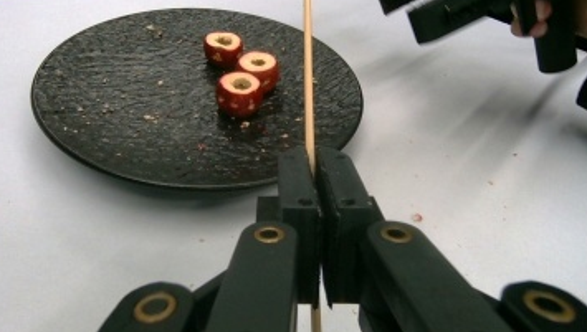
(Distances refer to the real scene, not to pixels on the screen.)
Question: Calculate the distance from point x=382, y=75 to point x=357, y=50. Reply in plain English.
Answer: That's roughly 4.6 cm.

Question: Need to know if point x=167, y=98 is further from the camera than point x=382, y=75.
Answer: no

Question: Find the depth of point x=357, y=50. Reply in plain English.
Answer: 35.1 cm, roughly.

